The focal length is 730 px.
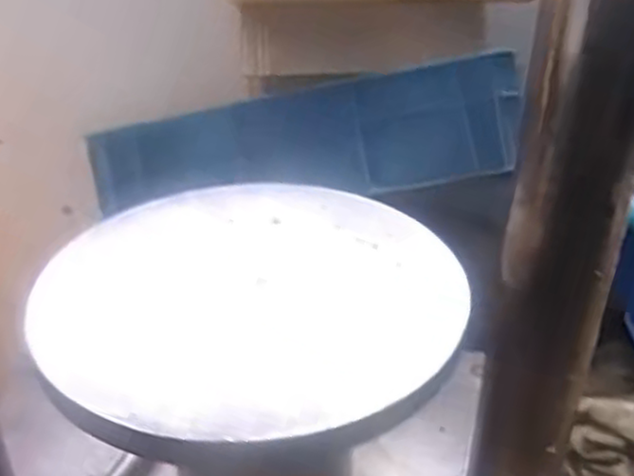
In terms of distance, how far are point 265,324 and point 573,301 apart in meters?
0.176

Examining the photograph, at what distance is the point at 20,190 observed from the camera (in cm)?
104.6

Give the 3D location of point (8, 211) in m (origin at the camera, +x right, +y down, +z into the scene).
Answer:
(-0.438, -0.037, 1.048)

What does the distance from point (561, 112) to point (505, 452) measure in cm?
23.5

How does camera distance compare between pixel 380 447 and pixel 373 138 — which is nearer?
pixel 380 447

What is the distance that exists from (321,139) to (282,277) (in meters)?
0.257

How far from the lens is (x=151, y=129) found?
2.291 ft

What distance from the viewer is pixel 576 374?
1.459 ft

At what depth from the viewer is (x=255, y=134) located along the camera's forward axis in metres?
0.696

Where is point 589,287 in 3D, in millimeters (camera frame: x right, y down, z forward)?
(154, 28, 409)

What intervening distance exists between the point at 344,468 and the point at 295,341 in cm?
18.8

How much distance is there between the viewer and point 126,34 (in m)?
1.027

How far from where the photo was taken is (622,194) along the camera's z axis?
38.3 centimetres

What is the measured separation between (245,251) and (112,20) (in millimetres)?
652

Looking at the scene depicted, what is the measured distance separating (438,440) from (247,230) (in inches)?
9.68

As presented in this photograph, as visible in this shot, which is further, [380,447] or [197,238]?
[380,447]

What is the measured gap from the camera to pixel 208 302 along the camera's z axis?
434 mm

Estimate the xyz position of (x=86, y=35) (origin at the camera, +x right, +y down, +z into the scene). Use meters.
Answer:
(-0.312, -0.275, 1.002)

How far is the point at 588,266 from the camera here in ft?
1.326

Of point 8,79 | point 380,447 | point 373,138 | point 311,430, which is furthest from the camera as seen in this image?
point 8,79

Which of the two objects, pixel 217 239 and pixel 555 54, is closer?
pixel 555 54

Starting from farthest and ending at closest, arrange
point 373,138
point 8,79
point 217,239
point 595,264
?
point 8,79 → point 373,138 → point 217,239 → point 595,264

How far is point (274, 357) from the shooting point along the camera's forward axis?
0.394 metres
